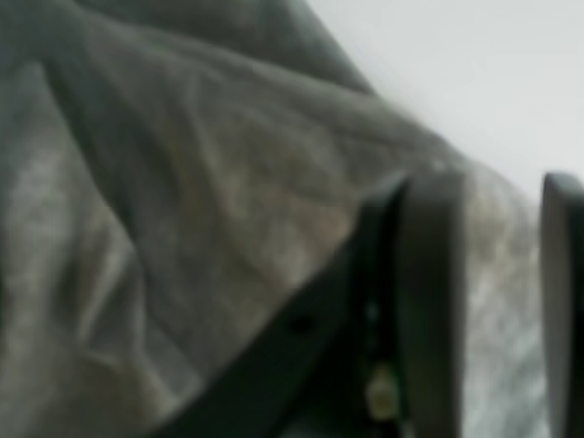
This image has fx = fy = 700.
Distance of the spot at pixel column 135, row 168 from the lens? Answer: approximately 0.212 m
Camera distance of the spot at pixel column 281, row 4? Answer: approximately 0.236 m
What's the camera depth reading for the spot at pixel column 394, row 29? Answer: approximately 0.233 m
What's the range from the camera to the spot at pixel column 170, row 165? Answer: approximately 0.207 m
Measure how far the spot at pixel column 415, row 300 and the spot at pixel column 135, row 168 are from each other. Answer: approximately 0.134 m
how far away is the spot at pixel column 415, row 300 from the camera in this shot Answer: approximately 0.092 m
